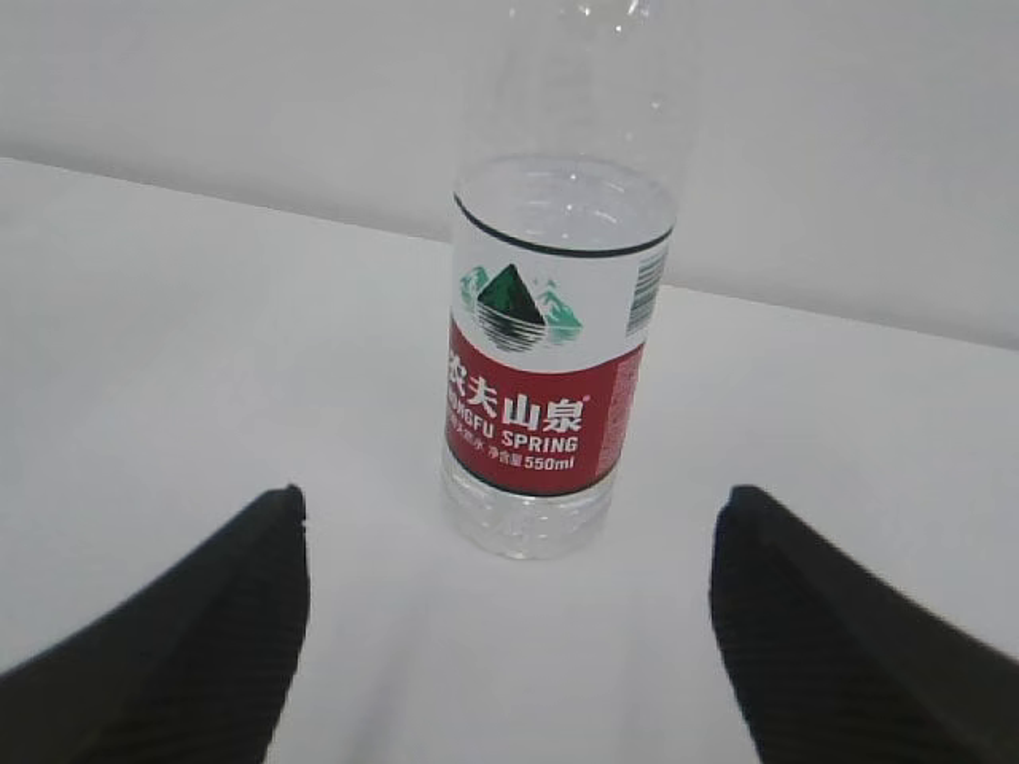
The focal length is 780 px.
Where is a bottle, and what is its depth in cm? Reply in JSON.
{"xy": [575, 144], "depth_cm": 20.9}
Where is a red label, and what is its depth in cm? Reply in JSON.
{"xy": [535, 433], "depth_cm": 23.7}
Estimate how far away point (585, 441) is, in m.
0.242
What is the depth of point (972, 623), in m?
0.269
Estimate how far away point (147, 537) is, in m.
0.271
